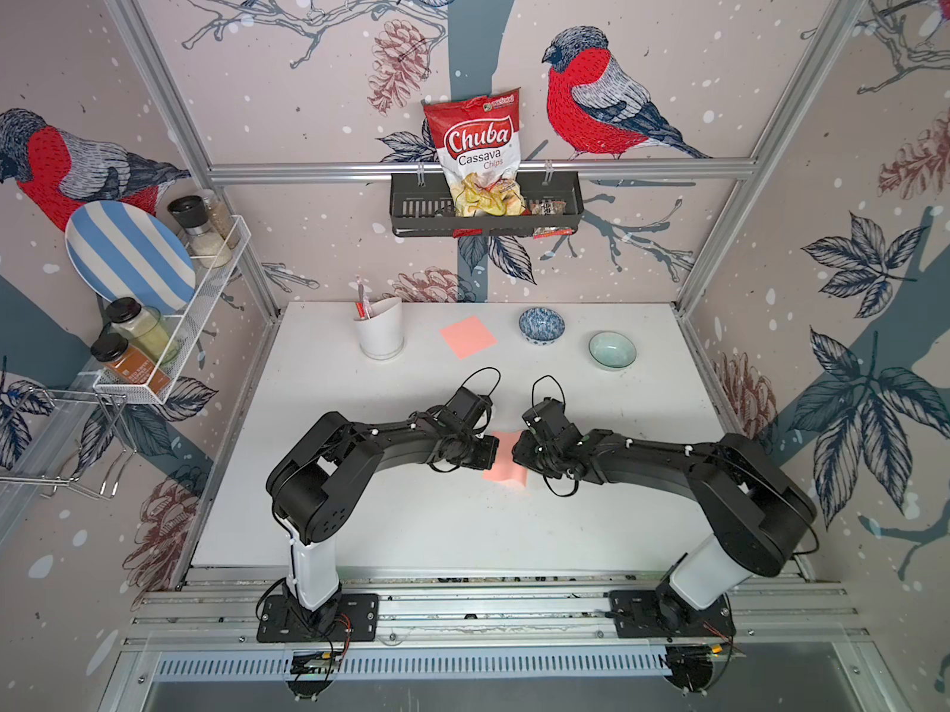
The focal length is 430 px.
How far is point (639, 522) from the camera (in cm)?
90.5
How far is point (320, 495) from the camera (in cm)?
48.9
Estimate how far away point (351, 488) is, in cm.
49.1
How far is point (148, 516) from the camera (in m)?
0.80
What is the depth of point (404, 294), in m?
1.26
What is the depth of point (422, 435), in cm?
65.1
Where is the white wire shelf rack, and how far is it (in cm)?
(149, 369), 64.5 cm
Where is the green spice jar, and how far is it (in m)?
(143, 328), 0.656 m
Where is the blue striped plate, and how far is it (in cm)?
(149, 265), 75.2 cm
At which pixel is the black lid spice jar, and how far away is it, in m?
(211, 249), 0.849 m
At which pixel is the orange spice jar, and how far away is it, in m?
(135, 365), 0.634 m
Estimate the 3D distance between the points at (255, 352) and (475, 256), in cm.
67.0
